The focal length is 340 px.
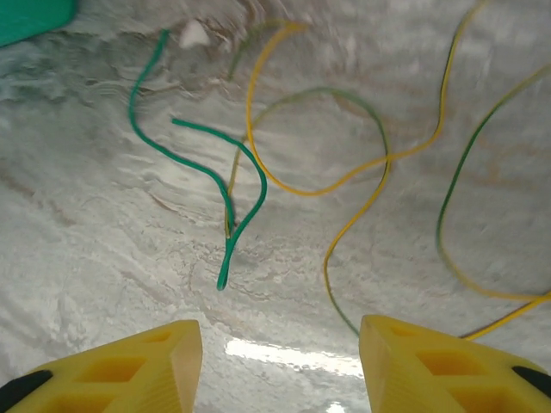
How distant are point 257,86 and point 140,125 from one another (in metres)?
0.09

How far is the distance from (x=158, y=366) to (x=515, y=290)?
154 mm

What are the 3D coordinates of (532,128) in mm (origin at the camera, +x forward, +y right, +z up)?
(148, 114, 35)

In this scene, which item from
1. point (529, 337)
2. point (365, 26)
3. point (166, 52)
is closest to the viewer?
point (529, 337)

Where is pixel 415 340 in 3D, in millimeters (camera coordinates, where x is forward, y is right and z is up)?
(75, 31, -30)

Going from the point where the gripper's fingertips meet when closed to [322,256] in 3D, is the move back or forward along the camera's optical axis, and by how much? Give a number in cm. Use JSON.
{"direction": "forward", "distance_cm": 8.8}

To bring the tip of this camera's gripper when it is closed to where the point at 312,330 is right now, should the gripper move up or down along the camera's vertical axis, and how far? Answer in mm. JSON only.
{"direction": "down", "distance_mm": 32}

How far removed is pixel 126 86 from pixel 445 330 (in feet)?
0.82

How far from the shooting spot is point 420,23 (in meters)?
0.17

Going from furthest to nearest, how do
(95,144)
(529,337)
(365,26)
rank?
1. (95,144)
2. (365,26)
3. (529,337)

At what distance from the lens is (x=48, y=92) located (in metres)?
0.27

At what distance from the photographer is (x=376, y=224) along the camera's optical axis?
0.17 meters

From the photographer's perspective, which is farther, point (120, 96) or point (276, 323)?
point (120, 96)

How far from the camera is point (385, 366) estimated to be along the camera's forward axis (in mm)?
75

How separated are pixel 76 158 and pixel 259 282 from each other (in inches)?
6.89

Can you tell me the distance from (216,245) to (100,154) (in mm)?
119

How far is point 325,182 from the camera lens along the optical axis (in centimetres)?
18.3

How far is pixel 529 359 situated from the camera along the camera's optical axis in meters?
0.15

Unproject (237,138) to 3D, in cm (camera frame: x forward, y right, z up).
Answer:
(20.4, -2.4, 4.1)

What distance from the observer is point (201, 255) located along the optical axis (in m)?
0.21

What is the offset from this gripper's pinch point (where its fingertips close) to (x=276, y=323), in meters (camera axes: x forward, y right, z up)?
(0.096, -0.001, -0.030)

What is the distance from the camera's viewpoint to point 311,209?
18.5 cm

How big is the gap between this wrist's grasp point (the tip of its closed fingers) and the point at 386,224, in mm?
98

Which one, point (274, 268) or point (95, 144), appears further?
point (95, 144)

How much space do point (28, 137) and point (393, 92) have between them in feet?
0.94

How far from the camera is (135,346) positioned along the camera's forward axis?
0.07 m
